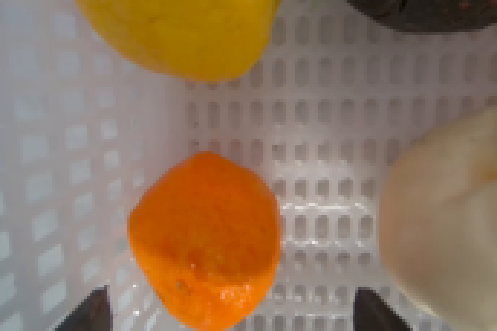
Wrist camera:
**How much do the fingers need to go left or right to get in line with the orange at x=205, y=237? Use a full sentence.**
Measured left/right from the fingertips, the orange at x=205, y=237 sits 9 millimetres to the left.

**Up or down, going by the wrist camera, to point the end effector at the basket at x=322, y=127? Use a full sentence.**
The gripper, to aim squarely at the basket at x=322, y=127, must move in the image up.

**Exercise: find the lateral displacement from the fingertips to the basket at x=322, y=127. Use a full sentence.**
The lateral shift required before the jaws line up with the basket at x=322, y=127 is 39 millimetres to the right.

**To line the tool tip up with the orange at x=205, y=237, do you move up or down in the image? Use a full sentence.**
To point straight at the orange at x=205, y=237, the robot's hand shifts in its camera picture up.

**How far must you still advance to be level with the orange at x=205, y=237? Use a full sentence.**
The forward distance from the fingertips along the gripper's axis to the orange at x=205, y=237 is 13 millimetres.

